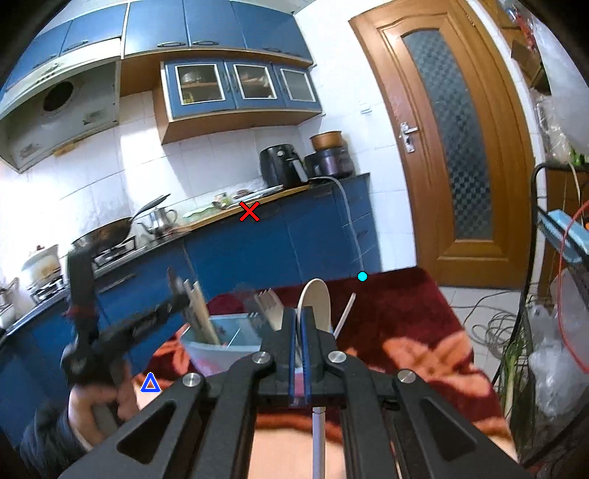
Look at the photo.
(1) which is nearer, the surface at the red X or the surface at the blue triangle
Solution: The surface at the blue triangle.
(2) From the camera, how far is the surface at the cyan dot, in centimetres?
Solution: 50.7 cm.
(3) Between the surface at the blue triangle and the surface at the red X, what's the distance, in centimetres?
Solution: 73.0 cm.
